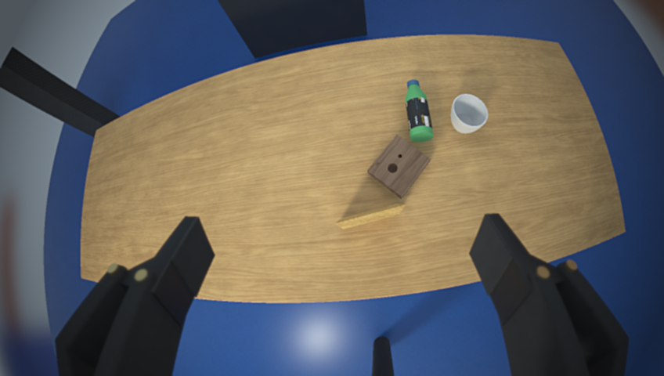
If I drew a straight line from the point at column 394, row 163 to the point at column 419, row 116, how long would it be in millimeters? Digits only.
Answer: 113
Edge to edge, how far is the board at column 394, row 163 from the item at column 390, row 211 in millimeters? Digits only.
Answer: 14
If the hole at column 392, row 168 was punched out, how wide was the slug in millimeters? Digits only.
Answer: 21
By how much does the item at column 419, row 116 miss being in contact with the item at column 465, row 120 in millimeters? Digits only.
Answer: 47
